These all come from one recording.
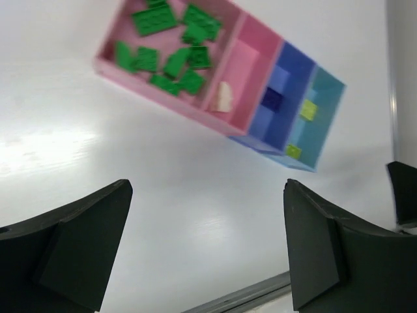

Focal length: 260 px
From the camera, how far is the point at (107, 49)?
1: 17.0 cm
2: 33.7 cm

2

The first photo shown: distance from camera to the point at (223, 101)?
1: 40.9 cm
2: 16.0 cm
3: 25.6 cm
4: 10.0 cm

1

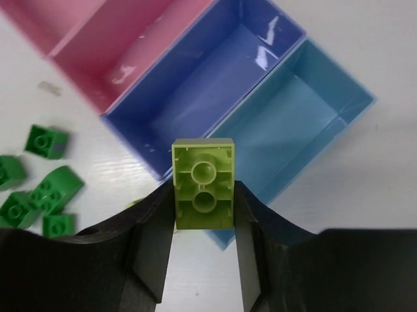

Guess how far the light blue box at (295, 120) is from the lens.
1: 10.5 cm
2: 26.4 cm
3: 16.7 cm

2

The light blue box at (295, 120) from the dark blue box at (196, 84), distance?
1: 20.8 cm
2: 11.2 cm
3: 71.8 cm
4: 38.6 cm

2

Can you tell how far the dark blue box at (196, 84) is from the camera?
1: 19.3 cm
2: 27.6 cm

2

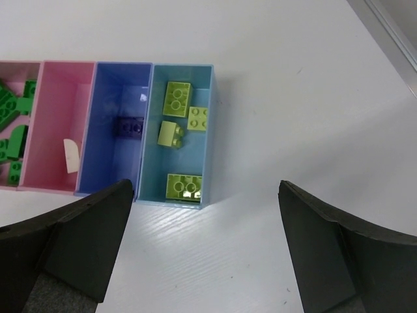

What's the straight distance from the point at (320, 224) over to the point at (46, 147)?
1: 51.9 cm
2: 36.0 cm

2

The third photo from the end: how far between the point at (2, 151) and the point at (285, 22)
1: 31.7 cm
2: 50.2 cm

2

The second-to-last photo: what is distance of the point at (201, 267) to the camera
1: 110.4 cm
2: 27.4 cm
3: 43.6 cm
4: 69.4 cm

2

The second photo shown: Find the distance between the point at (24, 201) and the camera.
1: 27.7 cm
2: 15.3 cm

1

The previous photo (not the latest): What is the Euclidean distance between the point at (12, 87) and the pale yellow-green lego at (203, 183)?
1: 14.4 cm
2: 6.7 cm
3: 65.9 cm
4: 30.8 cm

4

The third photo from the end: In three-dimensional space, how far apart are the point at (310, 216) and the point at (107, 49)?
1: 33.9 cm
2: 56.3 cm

1

